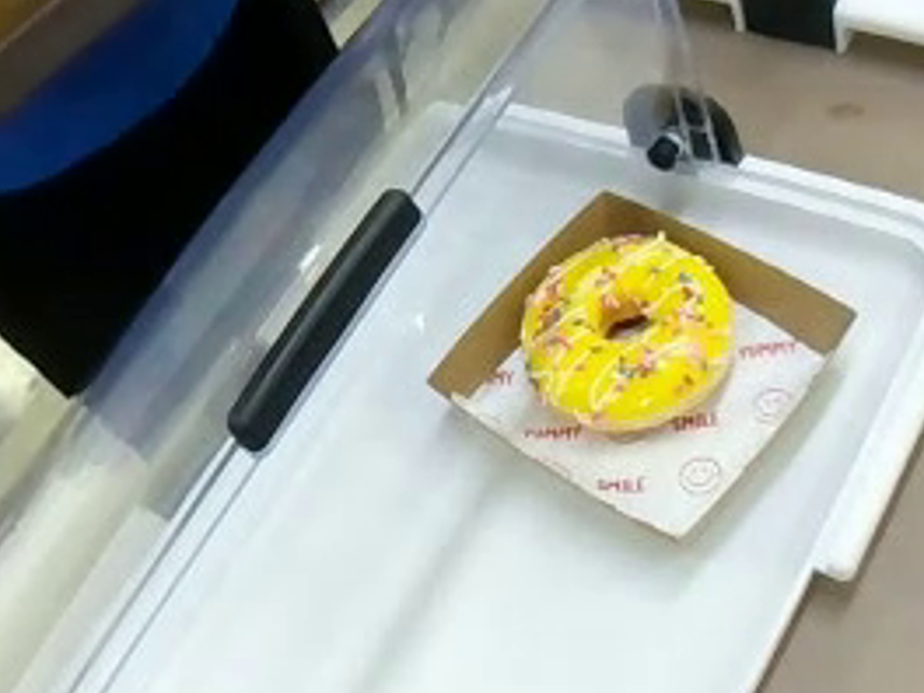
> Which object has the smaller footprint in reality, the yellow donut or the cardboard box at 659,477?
the yellow donut
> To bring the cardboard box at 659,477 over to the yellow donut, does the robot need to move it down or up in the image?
up
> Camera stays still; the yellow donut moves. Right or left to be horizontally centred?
left
